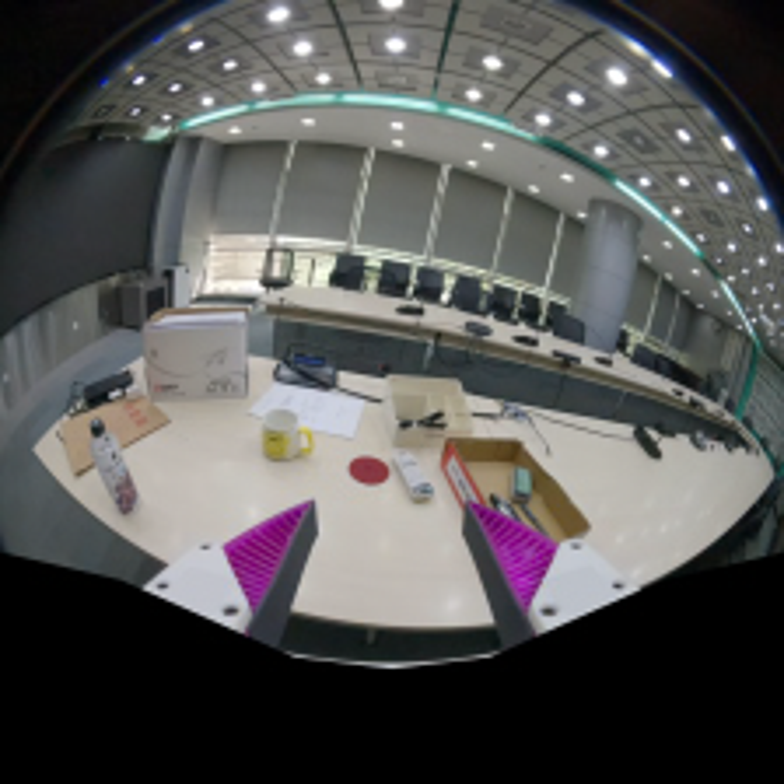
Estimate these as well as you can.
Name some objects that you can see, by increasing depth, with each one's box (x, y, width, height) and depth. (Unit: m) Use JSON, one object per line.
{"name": "yellow mug", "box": [262, 410, 53, 52], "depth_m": 0.593}
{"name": "white remote control", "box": [392, 452, 42, 52], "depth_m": 0.622}
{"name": "green small box", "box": [511, 466, 21, 34], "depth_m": 0.654}
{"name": "red round coaster", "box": [350, 458, 38, 28], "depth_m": 0.658}
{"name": "white cardboard box", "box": [144, 308, 104, 94], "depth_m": 0.678}
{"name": "open cardboard box", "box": [441, 438, 151, 104], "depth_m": 0.740}
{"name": "white paper sheet", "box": [248, 385, 116, 53], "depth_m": 0.835}
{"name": "white cardboard box", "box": [382, 374, 90, 74], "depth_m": 0.835}
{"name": "black office chair", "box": [630, 343, 24, 28], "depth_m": 3.090}
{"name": "black office chair", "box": [553, 312, 31, 31], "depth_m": 3.337}
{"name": "black office chair", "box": [329, 256, 35, 34], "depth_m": 4.489}
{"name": "black office chair", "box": [259, 248, 35, 46], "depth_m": 4.750}
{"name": "black office chair", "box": [378, 259, 32, 39], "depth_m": 4.898}
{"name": "black office chair", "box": [413, 266, 31, 38], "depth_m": 5.123}
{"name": "black office chair", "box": [448, 276, 35, 39], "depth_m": 5.163}
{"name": "black office chair", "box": [490, 287, 28, 39], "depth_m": 5.427}
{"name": "black office chair", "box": [518, 294, 24, 32], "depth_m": 5.576}
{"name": "black office chair", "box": [546, 301, 21, 28], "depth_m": 5.624}

